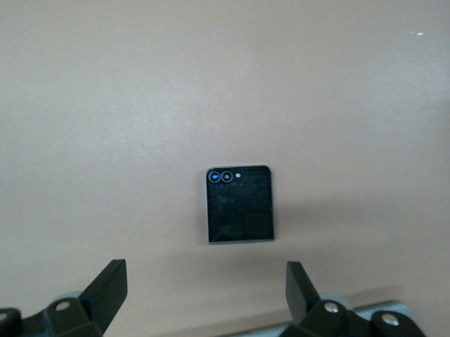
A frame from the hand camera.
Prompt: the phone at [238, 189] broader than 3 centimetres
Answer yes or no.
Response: yes

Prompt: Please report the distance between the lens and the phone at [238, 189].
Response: I'd say 29.6 centimetres.

